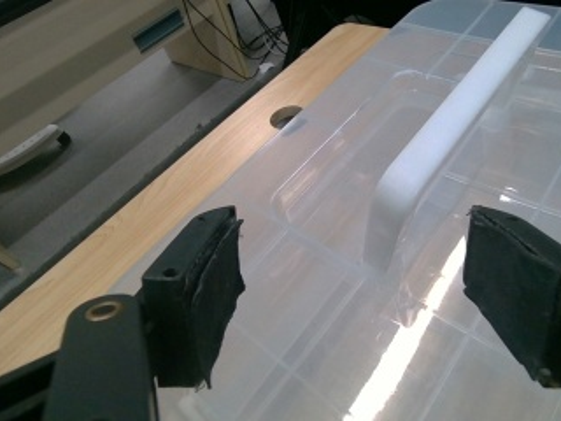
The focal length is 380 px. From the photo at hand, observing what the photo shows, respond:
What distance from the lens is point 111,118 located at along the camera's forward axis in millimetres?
1873

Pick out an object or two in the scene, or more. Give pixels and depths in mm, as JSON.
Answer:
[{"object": "handle", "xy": [456, 123], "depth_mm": 120}]

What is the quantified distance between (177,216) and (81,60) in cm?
110.5

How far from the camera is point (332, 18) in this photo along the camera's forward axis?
1.428m

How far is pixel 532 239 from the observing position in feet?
0.256

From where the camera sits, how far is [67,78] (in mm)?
1285

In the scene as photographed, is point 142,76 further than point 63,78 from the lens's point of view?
Yes

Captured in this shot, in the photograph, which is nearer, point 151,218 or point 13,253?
point 151,218

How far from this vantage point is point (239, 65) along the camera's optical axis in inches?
67.47

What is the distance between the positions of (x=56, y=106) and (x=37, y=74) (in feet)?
0.347

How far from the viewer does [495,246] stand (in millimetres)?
87

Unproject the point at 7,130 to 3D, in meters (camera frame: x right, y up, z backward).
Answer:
(-0.824, 0.242, -1.222)

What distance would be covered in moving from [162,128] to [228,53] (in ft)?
1.444

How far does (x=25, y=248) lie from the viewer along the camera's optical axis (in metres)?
1.446

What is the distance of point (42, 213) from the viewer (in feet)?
5.075

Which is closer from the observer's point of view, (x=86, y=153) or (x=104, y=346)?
(x=104, y=346)

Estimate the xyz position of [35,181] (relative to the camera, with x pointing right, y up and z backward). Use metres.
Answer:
(-1.029, 0.123, -1.693)

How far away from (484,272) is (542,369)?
2.7 centimetres
